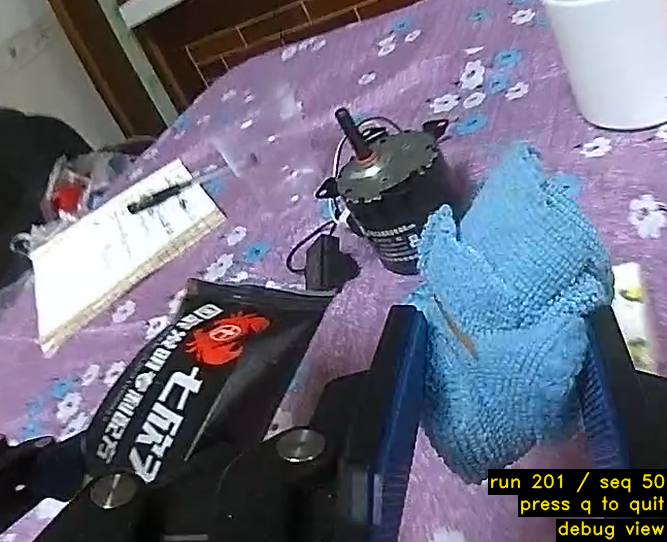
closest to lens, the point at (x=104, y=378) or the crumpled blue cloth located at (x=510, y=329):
crumpled blue cloth located at (x=510, y=329)
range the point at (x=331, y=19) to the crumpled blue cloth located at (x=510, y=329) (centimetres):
126.7
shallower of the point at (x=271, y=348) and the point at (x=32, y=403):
point at (x=271, y=348)
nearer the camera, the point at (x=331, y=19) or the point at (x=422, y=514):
point at (x=422, y=514)
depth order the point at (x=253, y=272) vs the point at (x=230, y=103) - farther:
point at (x=230, y=103)
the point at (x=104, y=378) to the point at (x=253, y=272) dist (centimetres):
12.6
